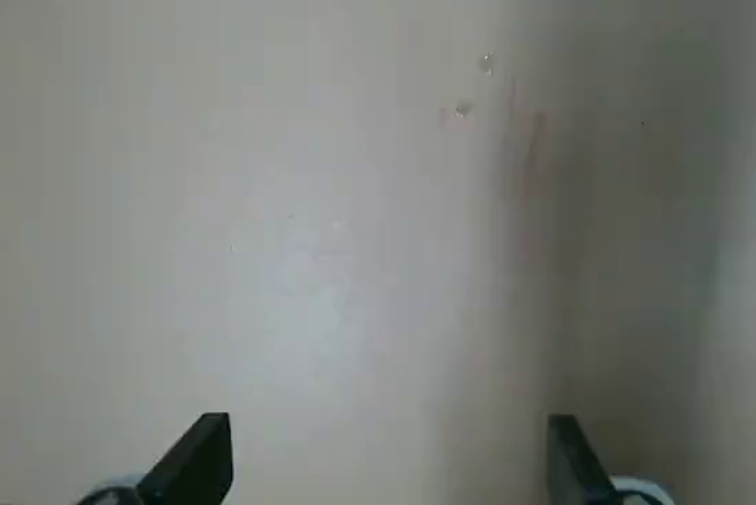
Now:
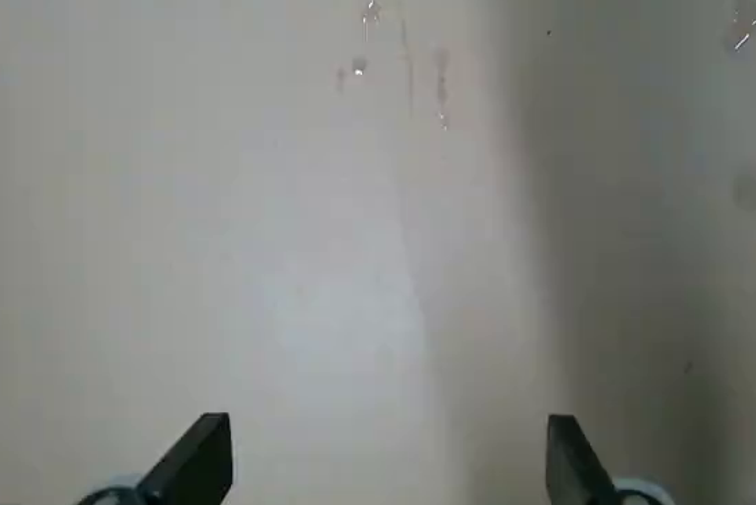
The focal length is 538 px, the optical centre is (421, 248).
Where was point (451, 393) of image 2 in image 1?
[466, 432]
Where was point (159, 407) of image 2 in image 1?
[178, 383]
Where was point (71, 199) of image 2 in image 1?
[149, 163]
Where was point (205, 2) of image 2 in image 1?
[334, 13]
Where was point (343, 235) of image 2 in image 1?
[405, 261]
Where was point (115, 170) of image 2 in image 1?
[201, 146]
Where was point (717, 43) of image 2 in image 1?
out of view
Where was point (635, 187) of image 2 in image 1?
[683, 280]
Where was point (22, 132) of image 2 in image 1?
[121, 88]
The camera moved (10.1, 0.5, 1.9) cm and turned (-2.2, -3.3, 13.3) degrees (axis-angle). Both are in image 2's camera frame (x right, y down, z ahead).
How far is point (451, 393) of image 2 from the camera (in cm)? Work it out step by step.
In image 1: (466, 432)
Lens distortion: small
Corrected for the turn = (466, 432) rotated by (2.2, 3.3, -13.3) degrees = (535, 392)
Shift in x = 535 - 451 = 84 px
Pixels from centre = 535 - 421 = 114 px
Depth = (focal length × move right - pixels from centre × move ahead) / shift = (538 × 10.1 - 114 × 1.9) / 84 = (5433.8 - 216.6) / 84 = 5217.2 / 84 = 62.1 cm
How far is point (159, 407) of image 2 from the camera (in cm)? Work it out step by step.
In image 1: (178, 383)
Lens distortion: small
Corrected for the turn = (178, 383) rotated by (2.2, 3.3, -13.3) degrees = (250, 406)
Shift in x = 250 - 159 = 91 px
Pixels from centre = 250 - 421 = -171 px
Depth = (focal length × move right - pixels from centre × move ahead) / shift = (538 × 10.1 - (-171) × 1.9) / 91 = (5433.8 - (-324.9)) / 91 = 5758.7 / 91 = 63.3 cm
